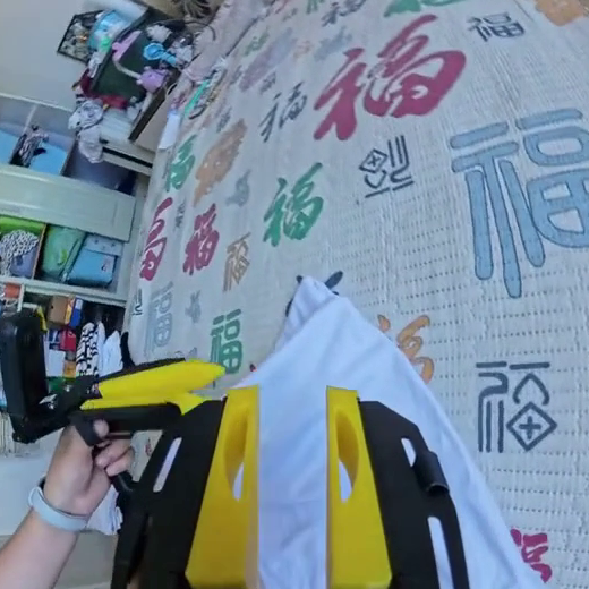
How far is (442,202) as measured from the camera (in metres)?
0.231

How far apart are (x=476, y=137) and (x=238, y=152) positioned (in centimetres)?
38.0

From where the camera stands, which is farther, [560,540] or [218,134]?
[218,134]

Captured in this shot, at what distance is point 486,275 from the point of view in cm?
19.3

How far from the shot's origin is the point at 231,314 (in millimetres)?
393

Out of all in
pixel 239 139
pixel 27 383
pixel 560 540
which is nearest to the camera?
pixel 560 540

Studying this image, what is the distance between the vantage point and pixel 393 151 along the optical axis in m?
0.278

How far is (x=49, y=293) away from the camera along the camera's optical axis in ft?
5.755

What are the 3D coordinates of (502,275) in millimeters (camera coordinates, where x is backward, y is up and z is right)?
(-185, 20, 133)

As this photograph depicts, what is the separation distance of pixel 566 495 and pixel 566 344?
87 millimetres

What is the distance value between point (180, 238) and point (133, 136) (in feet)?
4.221

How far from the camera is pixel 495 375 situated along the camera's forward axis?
6.68 inches

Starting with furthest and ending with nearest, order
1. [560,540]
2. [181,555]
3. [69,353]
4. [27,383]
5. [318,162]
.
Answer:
[69,353] > [318,162] > [27,383] > [560,540] > [181,555]

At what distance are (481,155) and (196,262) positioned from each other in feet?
1.388

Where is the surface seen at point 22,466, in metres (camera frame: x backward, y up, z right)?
(-1.638, -1.099, -2.108)

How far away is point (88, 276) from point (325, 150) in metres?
2.226

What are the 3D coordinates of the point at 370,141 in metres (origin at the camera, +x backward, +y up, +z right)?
(-0.301, 0.154, 0.072)

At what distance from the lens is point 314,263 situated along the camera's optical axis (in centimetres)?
30.9

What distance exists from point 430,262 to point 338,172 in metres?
0.148

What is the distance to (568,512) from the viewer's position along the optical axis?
0.358ft

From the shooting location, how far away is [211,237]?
0.496 metres

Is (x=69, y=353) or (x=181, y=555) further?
(x=69, y=353)

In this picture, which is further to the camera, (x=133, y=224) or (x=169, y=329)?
(x=133, y=224)
